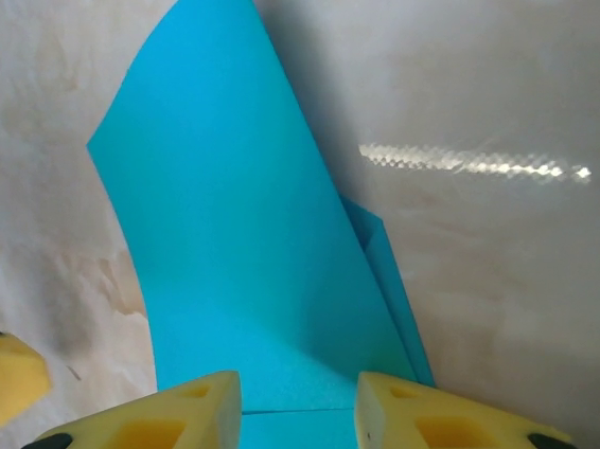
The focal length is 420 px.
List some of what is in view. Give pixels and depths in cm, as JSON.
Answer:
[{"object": "paper", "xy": [235, 239], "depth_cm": 10.7}]

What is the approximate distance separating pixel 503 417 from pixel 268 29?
8.9cm

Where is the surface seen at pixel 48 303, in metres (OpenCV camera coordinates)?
(-0.125, 0.039, 0.205)

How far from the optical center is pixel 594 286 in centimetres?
6.2

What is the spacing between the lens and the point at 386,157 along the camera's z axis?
8.0 cm

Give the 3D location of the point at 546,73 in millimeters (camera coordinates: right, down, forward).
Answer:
(36, -22, 62)

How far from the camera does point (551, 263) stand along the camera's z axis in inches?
2.56

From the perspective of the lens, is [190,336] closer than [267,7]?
No

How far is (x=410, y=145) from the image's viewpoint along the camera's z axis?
0.250 feet

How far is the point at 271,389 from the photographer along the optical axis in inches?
4.26

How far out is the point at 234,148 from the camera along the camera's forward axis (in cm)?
10.1

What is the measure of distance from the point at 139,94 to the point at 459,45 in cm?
8.9

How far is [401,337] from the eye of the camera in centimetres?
8.3

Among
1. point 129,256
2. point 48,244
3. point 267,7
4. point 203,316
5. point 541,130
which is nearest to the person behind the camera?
point 541,130

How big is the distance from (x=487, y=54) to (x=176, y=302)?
106 millimetres

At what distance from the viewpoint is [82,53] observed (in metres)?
0.144

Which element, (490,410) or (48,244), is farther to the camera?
(48,244)
